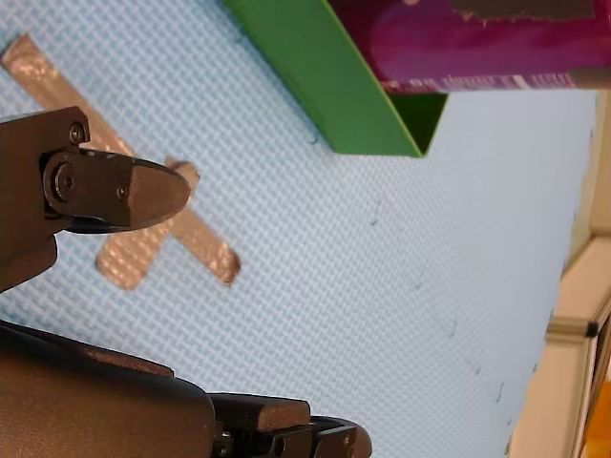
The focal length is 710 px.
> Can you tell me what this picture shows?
Dark robot gripper fingers reach over a light blue textured surface marked with a cross of brownish tape, near a green holder with a purple cylindrical object in it.
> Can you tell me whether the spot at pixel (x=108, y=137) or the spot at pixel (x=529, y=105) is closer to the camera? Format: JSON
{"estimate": "spot at pixel (x=108, y=137)"}
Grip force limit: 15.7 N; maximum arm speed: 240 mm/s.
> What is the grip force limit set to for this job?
15.7 N
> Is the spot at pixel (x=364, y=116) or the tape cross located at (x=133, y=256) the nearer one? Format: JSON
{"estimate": "tape cross located at (x=133, y=256)"}
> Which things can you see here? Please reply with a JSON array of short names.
["dark gripper fingers", "tape cross", "light blue textured surface", "green open container", "purple cylindrical object"]
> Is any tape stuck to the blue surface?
Yes, there are strips of brownish tape stuck on it.
